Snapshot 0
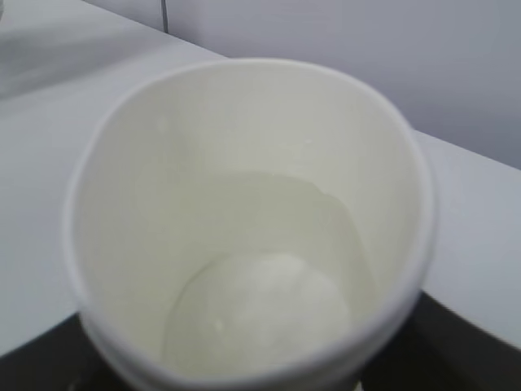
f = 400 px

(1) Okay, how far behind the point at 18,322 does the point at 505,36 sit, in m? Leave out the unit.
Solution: 0.082
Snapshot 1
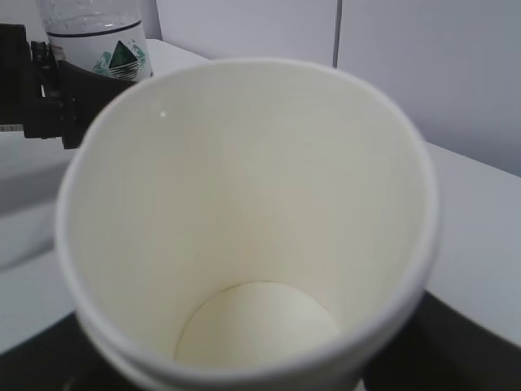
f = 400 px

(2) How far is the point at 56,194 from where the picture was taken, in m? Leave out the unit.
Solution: 0.343
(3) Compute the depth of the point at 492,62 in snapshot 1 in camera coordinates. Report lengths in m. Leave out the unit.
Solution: 0.331
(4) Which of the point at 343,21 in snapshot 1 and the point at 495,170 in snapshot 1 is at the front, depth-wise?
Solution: point at 495,170 in snapshot 1
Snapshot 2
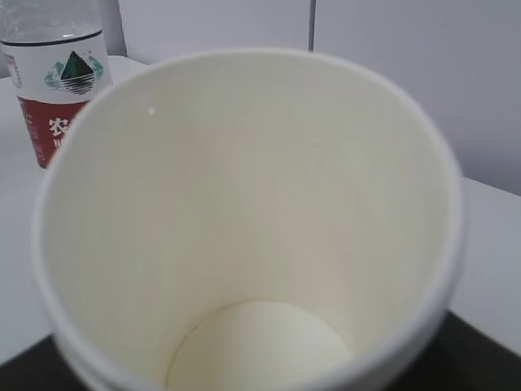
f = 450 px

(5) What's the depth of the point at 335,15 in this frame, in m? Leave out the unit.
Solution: 0.418
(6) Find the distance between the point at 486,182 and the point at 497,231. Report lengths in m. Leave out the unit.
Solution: 0.087
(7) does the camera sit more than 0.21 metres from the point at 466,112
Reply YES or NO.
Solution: YES.
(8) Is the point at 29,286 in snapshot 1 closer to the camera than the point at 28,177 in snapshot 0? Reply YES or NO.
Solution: NO.
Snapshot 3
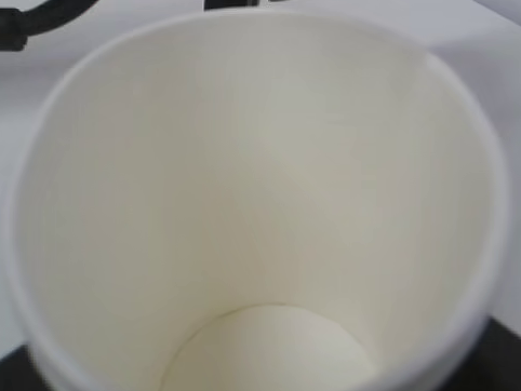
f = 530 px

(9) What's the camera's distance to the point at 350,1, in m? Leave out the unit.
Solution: 0.429
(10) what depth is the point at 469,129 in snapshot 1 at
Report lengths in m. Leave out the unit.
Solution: 0.369
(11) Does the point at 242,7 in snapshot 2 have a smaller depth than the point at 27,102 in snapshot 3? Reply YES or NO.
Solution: NO.
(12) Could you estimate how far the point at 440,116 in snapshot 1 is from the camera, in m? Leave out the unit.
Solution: 0.384
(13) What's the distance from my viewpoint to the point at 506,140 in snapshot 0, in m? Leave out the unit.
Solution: 0.259
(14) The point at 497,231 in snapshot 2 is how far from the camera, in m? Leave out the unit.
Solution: 0.309
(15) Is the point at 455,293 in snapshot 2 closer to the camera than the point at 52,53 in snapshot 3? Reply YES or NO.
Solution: YES.
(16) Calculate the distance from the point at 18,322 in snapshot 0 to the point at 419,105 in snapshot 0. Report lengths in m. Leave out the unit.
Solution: 0.266
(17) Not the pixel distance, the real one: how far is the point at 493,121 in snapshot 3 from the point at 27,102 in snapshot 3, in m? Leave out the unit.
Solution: 0.285
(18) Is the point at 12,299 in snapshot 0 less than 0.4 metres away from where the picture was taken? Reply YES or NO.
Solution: YES.
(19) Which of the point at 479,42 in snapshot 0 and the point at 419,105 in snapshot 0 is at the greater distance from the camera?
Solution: point at 419,105 in snapshot 0
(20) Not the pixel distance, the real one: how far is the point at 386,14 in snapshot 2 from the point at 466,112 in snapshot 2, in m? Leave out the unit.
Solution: 0.108
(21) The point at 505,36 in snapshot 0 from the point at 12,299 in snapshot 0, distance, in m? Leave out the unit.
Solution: 0.282
